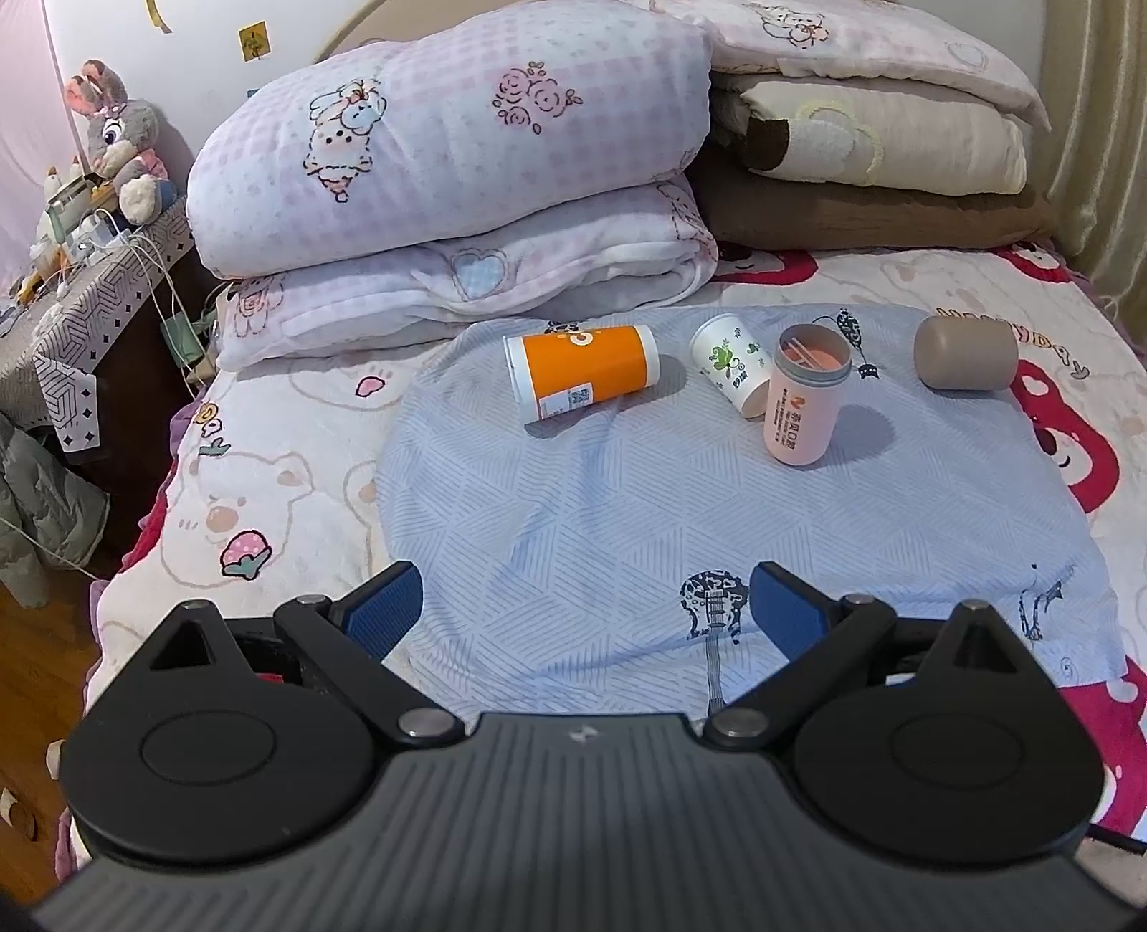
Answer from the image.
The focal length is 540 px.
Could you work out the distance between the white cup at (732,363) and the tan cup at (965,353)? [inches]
9.7
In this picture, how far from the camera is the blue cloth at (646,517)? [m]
0.420
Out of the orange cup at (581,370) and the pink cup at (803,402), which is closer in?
pink cup
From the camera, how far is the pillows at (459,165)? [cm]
47.4
